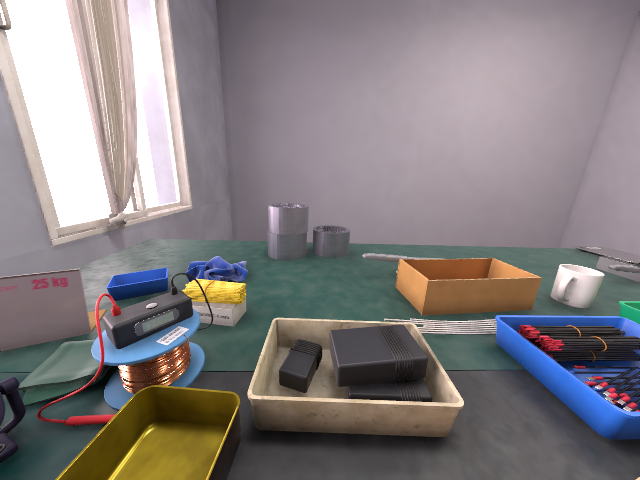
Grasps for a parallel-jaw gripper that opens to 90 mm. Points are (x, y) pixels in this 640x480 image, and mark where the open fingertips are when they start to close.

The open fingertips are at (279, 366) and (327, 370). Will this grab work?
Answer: Yes

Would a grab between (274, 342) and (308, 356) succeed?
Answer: No

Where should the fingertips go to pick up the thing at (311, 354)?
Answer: [[304, 399], [322, 353]]

